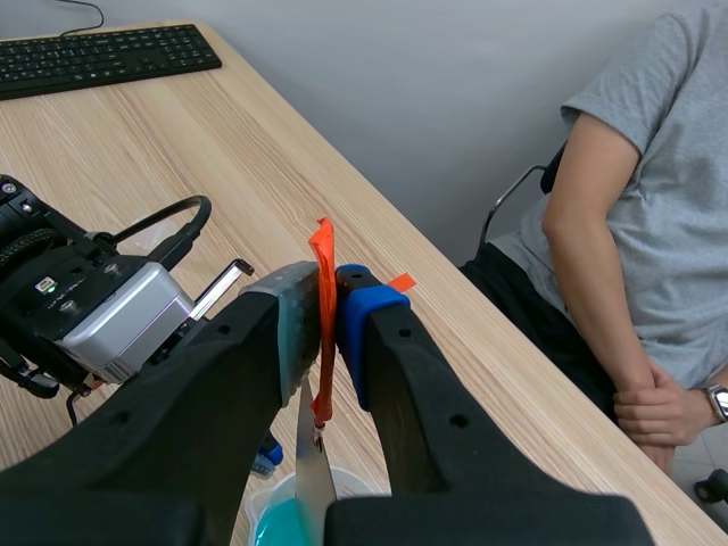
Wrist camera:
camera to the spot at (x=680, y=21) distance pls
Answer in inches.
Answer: 25.0 inches from the camera.
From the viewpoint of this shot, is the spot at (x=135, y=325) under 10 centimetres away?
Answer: No
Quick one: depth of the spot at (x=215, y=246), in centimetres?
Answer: 51.2 centimetres or so.
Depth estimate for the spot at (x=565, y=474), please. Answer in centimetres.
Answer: Roughly 43.2 centimetres.
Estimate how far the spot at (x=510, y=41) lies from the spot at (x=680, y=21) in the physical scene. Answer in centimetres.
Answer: Close to 26.1 centimetres.
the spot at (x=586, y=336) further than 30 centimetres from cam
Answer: Yes
